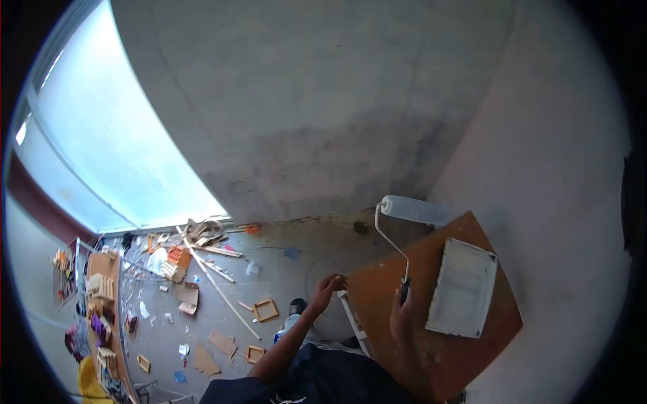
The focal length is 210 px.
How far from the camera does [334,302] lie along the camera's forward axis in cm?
138.9

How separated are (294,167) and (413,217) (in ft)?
2.665

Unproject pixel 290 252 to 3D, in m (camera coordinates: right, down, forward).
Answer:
(-0.254, 0.385, 1.576)

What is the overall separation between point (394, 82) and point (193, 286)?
1992mm

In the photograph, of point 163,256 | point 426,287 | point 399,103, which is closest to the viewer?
point 426,287

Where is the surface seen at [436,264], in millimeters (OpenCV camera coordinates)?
(422, 226, 658)

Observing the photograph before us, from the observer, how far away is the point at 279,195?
1.398 meters

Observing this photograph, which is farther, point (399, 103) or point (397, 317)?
point (399, 103)

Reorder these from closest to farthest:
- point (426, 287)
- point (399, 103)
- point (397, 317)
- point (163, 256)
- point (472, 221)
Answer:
point (397, 317) < point (426, 287) < point (472, 221) < point (399, 103) < point (163, 256)

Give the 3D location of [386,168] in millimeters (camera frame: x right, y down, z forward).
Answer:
(433, -233, 1339)

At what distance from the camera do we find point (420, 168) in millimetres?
1331

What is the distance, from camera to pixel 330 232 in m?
1.654

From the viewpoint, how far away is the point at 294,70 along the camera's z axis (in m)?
0.737

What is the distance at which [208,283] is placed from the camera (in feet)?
4.644

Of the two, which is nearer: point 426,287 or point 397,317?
point 397,317

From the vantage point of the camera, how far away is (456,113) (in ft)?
2.902

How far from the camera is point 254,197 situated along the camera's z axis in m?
1.372

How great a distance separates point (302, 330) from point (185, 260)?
4.935 ft

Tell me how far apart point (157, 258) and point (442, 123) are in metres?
2.504

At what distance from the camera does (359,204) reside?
165.7 centimetres

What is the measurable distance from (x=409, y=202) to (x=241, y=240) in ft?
4.710

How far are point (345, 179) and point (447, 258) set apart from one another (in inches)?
34.11
